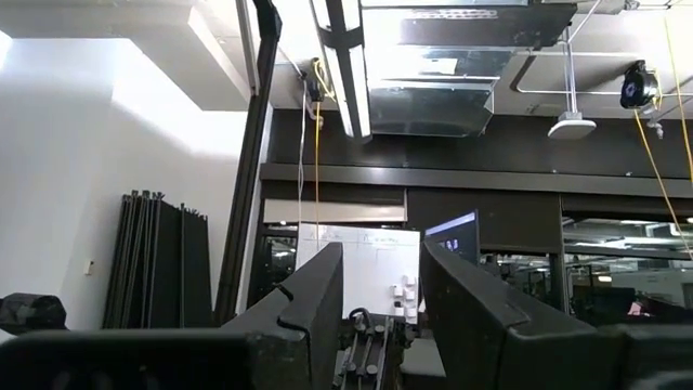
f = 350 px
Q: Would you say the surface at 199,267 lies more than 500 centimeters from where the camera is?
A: No.
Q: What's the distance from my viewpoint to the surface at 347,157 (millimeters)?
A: 3892 millimeters.
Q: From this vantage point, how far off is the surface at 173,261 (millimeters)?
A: 2811 millimeters.
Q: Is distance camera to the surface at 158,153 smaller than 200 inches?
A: Yes.
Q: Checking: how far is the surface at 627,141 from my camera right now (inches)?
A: 147 inches.
